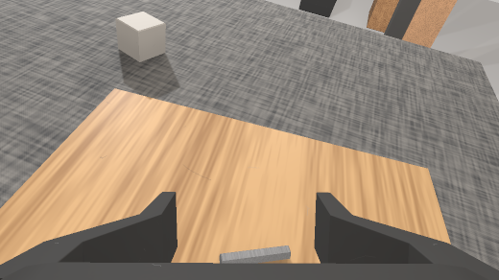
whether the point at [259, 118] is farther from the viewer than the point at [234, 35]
No.
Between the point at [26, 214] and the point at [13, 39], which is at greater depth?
point at [13, 39]
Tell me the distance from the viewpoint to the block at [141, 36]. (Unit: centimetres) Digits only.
26
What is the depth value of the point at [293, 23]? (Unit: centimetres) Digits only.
39
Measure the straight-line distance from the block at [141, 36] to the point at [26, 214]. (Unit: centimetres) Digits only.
15
